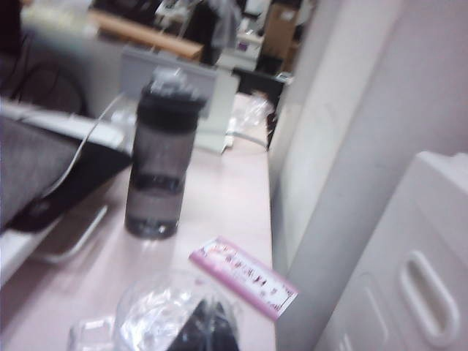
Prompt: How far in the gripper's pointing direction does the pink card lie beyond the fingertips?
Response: Roughly 21.1 centimetres.

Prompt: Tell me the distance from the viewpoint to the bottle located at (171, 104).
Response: Roughly 34.3 centimetres.

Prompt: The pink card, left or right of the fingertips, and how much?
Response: 2.9 centimetres to the right.

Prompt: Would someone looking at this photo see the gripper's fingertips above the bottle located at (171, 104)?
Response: No.

